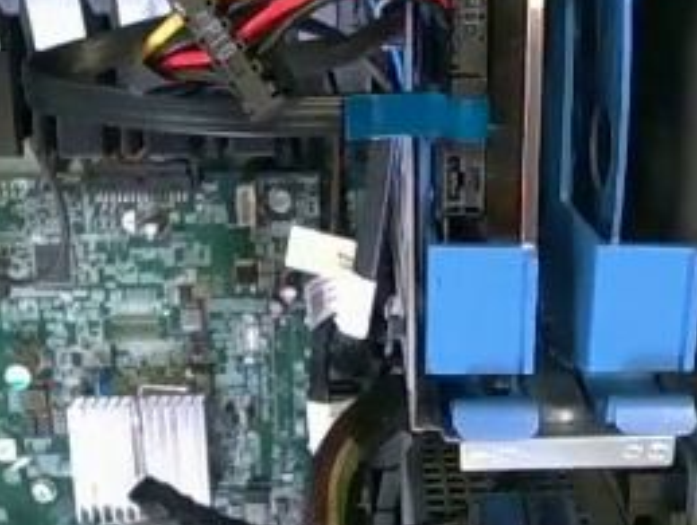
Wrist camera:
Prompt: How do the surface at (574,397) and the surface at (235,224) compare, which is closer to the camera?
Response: The surface at (574,397).

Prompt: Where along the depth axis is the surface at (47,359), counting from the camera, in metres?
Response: 0.36 m.

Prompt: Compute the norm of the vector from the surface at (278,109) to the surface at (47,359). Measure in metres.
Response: 0.22 m.

